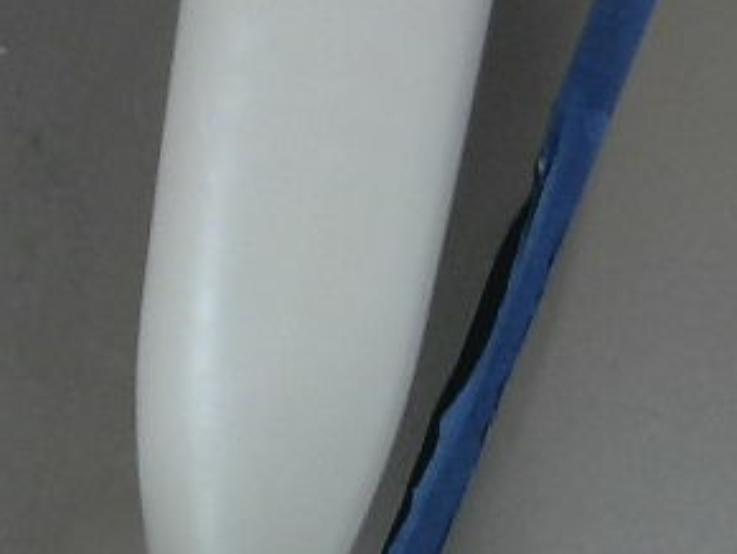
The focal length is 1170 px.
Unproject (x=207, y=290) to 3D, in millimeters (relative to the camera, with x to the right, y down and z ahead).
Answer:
(-21, 2, 152)

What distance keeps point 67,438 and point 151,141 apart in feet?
0.18

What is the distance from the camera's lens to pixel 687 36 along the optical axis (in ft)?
0.70

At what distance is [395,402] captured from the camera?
159 millimetres

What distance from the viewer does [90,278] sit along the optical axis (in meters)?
0.20

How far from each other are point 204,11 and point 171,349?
0.142 ft

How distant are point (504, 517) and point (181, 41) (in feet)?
0.36

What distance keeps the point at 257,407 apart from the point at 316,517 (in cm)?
1.7

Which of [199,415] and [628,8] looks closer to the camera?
[199,415]

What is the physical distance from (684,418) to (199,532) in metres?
0.10

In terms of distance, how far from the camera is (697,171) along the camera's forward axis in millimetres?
215

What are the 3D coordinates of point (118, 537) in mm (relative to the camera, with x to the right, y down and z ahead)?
(-45, 47, 206)

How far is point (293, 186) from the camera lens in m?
0.15

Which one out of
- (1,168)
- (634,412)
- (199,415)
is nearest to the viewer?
(199,415)

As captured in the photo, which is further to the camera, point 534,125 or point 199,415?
point 534,125

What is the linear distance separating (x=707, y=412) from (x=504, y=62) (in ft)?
0.24

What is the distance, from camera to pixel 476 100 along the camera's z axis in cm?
20.7

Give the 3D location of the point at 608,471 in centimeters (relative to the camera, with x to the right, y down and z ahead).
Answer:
(4.3, 3.5, 21.8)

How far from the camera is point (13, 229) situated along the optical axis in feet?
0.65

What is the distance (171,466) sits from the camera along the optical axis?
0.504 feet

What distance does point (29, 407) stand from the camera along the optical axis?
201mm

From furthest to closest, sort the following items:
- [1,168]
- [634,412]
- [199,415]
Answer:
1. [634,412]
2. [1,168]
3. [199,415]

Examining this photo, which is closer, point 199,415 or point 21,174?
point 199,415
